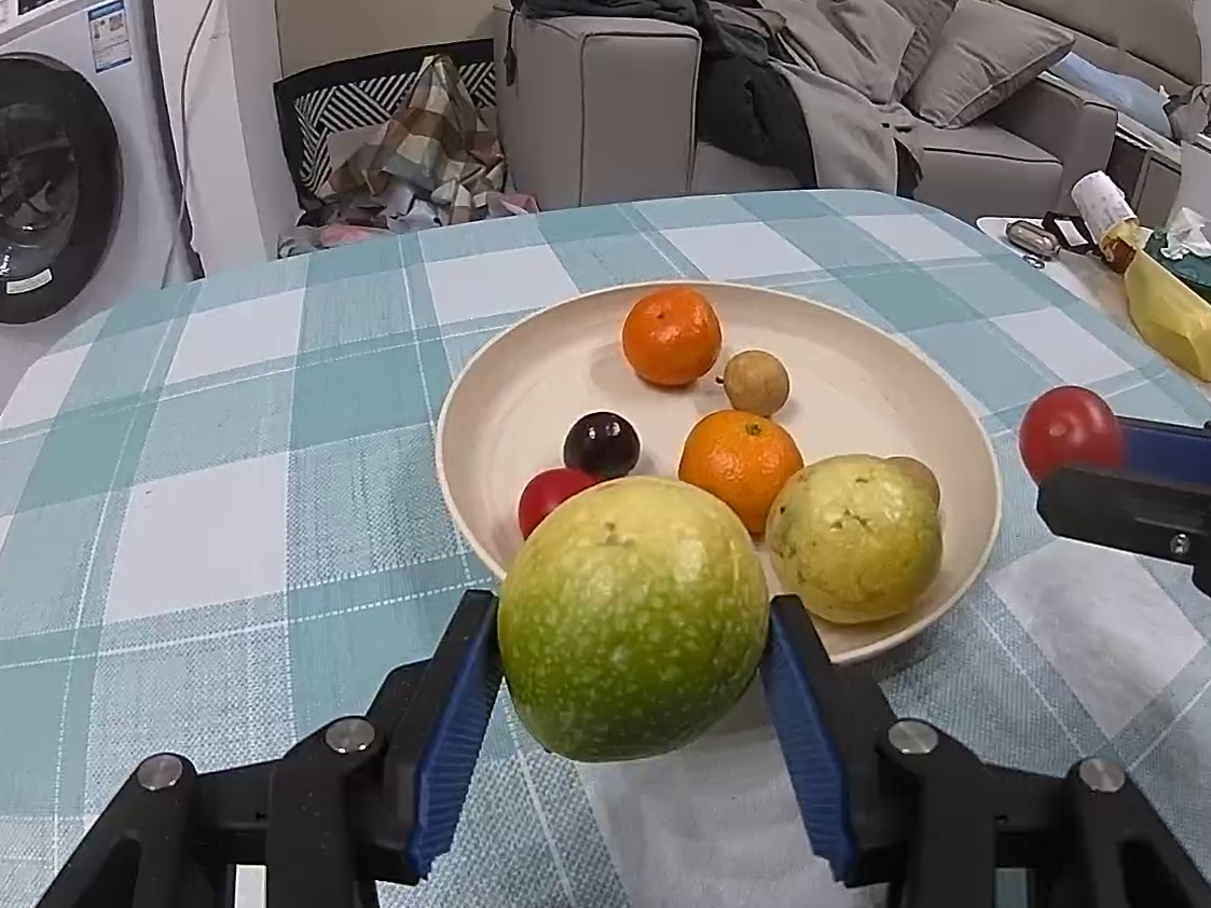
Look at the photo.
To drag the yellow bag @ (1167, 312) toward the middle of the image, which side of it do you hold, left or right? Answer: Left.
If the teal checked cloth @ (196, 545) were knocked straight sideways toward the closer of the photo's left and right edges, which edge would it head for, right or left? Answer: Left.
